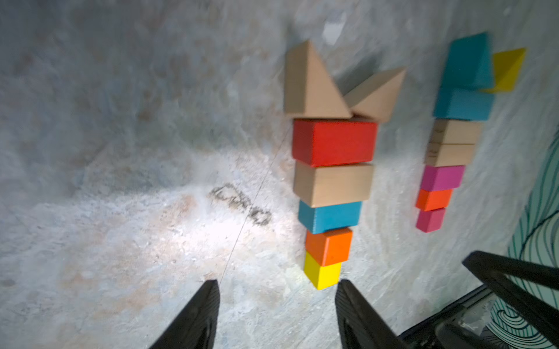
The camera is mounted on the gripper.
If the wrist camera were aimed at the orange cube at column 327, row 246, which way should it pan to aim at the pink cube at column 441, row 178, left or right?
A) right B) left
A
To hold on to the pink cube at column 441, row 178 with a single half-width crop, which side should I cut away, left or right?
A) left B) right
A
